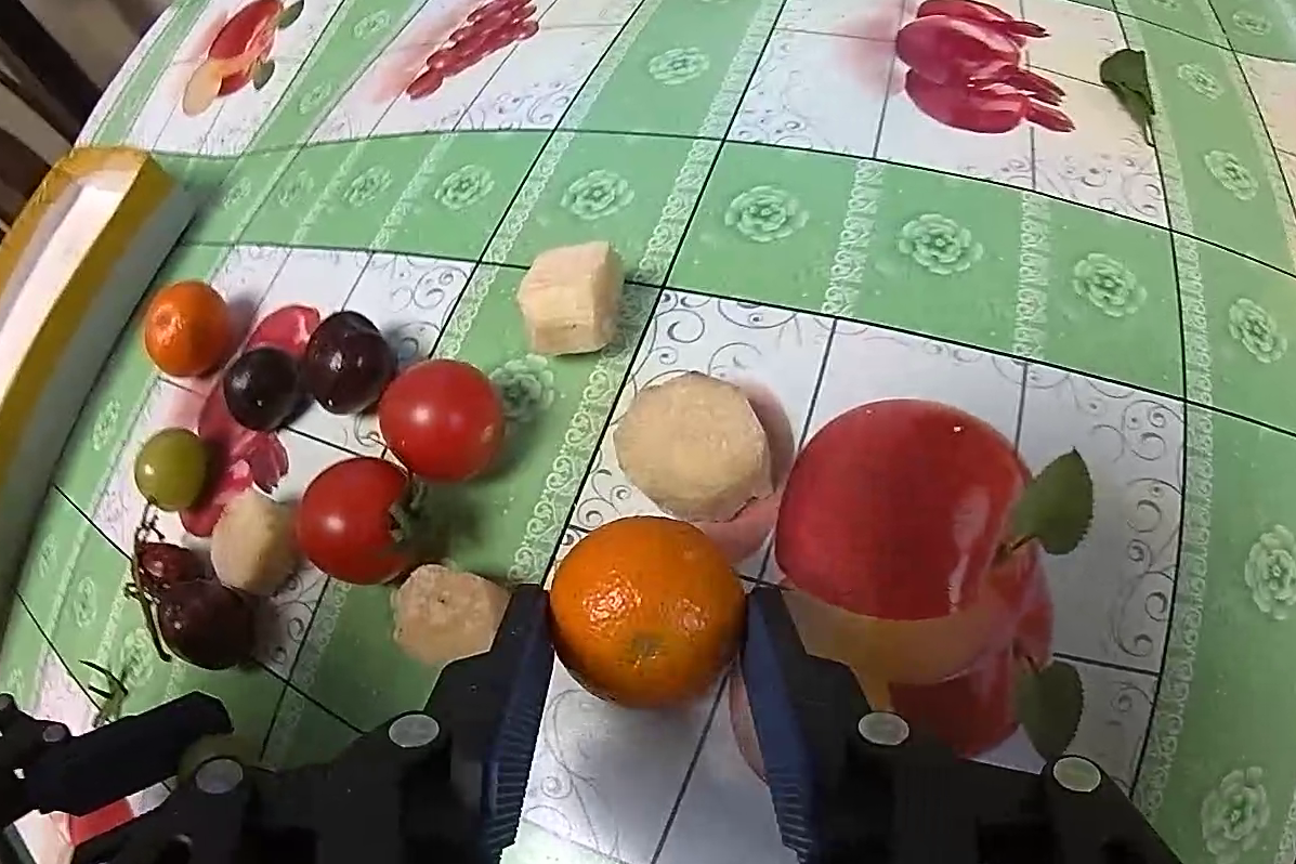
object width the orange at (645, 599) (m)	0.034
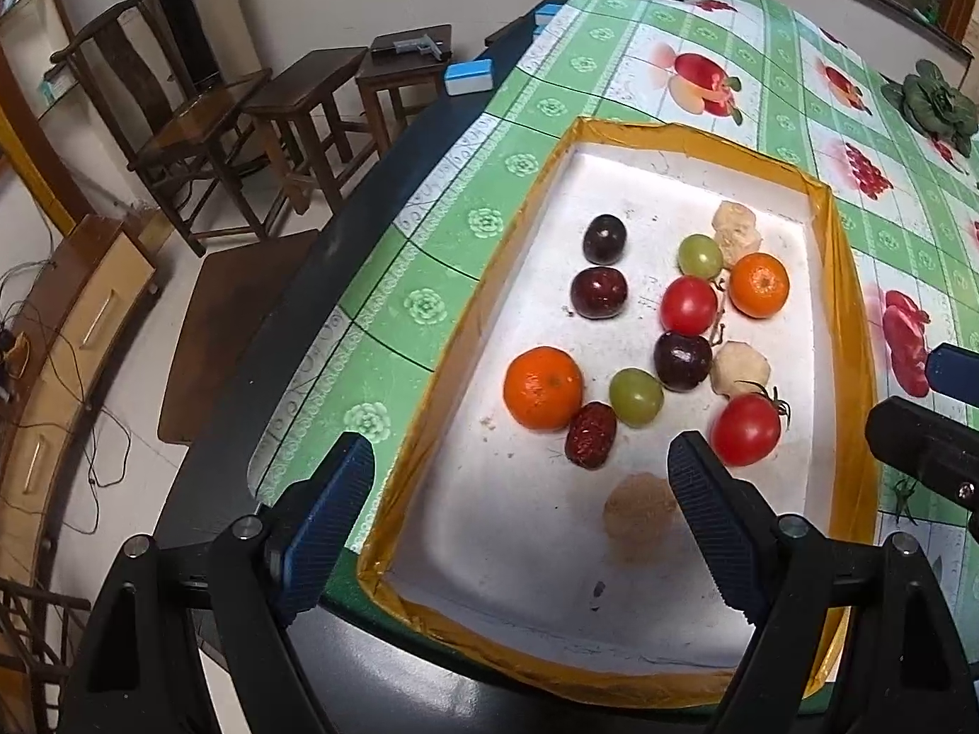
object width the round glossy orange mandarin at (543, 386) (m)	0.034
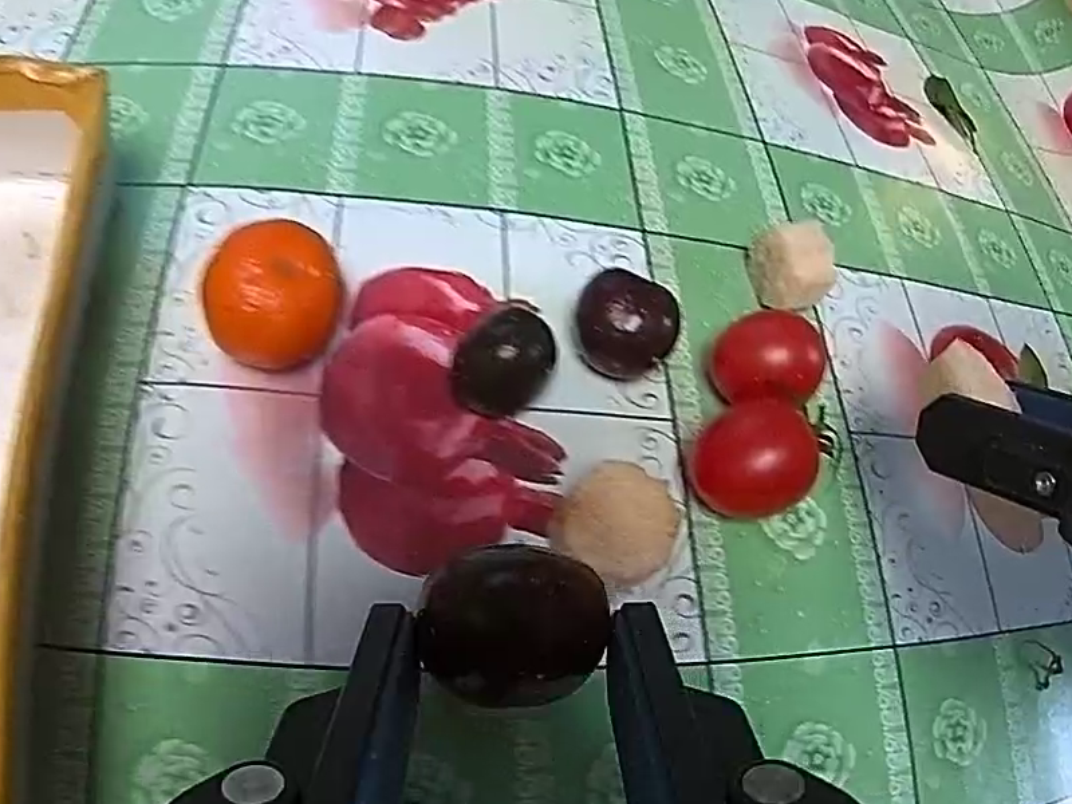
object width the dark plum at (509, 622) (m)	0.028
